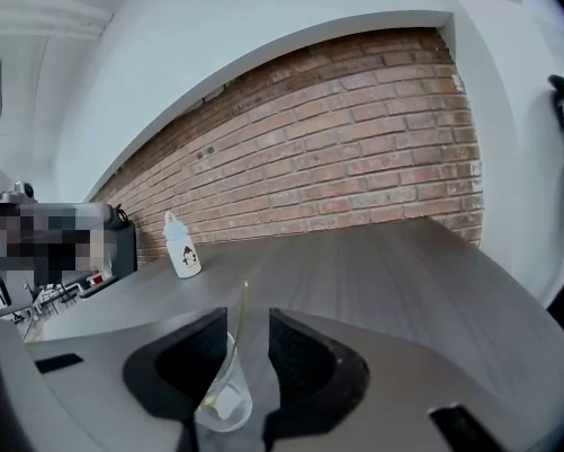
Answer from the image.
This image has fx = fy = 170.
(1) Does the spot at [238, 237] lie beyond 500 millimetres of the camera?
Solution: yes
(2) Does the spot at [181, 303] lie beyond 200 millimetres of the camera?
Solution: yes
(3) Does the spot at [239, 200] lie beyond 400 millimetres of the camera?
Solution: yes
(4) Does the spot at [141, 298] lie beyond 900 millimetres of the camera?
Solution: no
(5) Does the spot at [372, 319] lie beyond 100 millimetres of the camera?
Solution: yes
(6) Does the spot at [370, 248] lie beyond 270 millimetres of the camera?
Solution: yes
